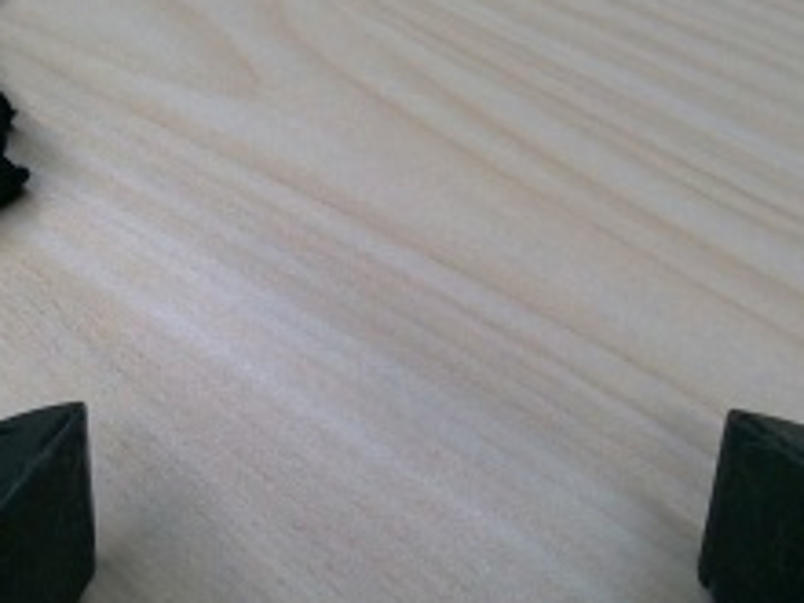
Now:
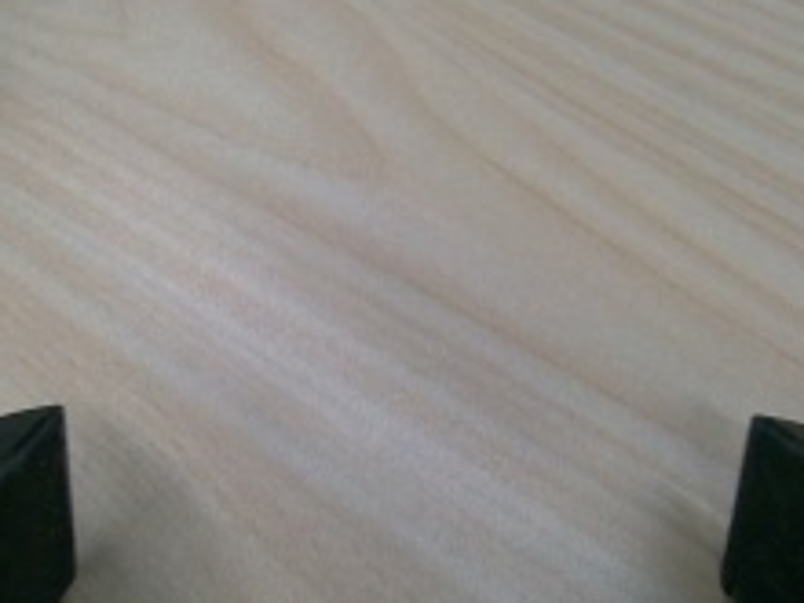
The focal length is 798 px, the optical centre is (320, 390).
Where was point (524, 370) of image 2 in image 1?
[368, 244]
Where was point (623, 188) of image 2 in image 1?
[469, 101]
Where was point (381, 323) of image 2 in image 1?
[244, 208]
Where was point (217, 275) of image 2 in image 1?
[102, 172]
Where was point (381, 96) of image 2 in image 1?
[261, 31]
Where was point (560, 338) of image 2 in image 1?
[403, 218]
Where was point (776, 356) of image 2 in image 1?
[594, 232]
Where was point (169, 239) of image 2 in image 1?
[63, 144]
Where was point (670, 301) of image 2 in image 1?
[503, 190]
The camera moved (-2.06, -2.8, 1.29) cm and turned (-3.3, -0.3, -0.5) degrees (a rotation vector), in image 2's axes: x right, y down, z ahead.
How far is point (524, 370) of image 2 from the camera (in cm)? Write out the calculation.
Match in image 1: (368, 244)
Lens distortion: small
With the camera's turn undone = (368, 244) rotated by (3.3, 0.3, 0.5) degrees = (374, 196)
Shift in y = 196 - 370 = -174 px
Pixels from centre = 196 - 390 = -194 px
Depth = (focal length * move down - pixels from centre * move ahead) / shift = (798 * (-2.8) - (-194) * 1.29) / (-174) = (-2234.4 - (-250.26)) / (-174) = -1984.14 / (-174) = 11.4 cm
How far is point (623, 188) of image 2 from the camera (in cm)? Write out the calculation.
Match in image 1: (469, 101)
Lens distortion: small
With the camera's turn undone = (469, 101) rotated by (3.3, 0.3, 0.5) degrees = (480, 49)
Shift in x = 480 - 623 = -143 px
Pixels from centre = 480 - 320 = 160 px
Depth = (focal length * move right - pixels from centre * move ahead) / shift = (798 * (-2.06) - 160 * 1.29) / (-143) = (-1643.88 - 206.4) / (-143) = -1850.28 / (-143) = 12.9 cm
